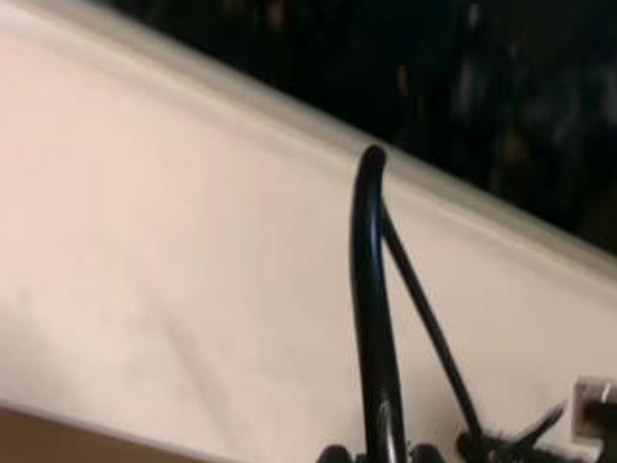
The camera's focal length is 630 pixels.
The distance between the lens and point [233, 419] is 65 centimetres.
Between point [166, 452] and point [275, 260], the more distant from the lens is point [166, 452].
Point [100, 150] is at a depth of 50 centimetres.
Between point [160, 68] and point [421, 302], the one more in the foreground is point [160, 68].
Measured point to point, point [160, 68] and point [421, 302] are 30 centimetres apart.
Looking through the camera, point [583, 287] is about 59 centimetres away.
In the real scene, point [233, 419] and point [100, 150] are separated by 31 centimetres, point to point.
